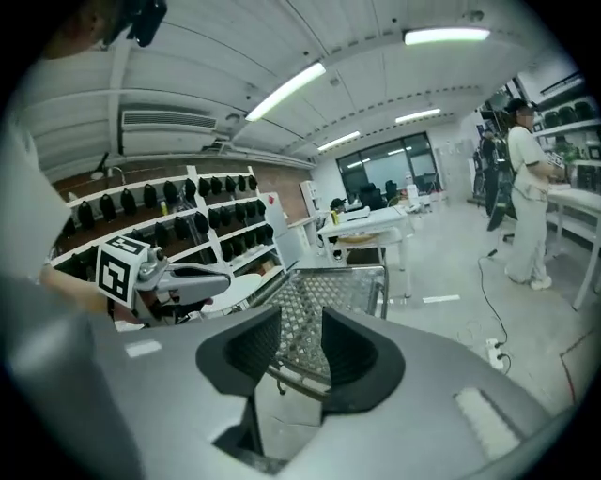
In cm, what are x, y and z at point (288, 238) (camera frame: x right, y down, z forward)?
(-29.5, -1.2, 281.6)

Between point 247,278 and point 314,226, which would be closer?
point 247,278

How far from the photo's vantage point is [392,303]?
1139mm

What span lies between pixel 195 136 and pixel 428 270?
3.52m

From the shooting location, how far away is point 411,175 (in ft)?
11.54

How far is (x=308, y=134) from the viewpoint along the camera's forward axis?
10.466 ft

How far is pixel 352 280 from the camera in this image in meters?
0.65

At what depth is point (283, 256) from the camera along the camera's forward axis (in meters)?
2.58

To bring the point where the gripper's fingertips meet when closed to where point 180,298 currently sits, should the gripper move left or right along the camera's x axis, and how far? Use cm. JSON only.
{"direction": "left", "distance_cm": 16.3}

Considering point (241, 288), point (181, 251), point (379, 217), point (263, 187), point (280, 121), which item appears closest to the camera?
point (241, 288)

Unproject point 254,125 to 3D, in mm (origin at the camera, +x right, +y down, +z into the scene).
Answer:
(-949, -2194, 2188)

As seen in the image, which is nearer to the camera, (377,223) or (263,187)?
(377,223)

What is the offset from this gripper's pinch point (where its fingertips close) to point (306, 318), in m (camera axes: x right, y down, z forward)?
(0.019, 0.262, 0.410)

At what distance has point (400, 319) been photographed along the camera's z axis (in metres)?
0.94

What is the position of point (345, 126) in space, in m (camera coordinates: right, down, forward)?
(0.994, -2.709, 2.763)

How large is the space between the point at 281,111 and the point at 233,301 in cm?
296.9

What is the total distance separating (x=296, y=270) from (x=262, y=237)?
53.22 inches

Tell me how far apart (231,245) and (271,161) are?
8.770ft

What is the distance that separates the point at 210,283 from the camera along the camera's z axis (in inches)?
6.88

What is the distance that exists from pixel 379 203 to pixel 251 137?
319.6 cm

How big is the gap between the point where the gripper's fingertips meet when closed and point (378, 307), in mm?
478

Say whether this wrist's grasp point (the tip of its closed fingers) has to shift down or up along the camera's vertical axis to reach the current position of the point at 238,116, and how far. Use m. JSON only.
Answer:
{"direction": "up", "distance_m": 1.645}

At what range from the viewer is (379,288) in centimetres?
53.1

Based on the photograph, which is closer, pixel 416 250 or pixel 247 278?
pixel 247 278

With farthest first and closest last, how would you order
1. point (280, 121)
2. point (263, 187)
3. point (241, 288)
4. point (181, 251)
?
point (263, 187) → point (280, 121) → point (181, 251) → point (241, 288)

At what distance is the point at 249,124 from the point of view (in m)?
1.86

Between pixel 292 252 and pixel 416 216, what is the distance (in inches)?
138.58
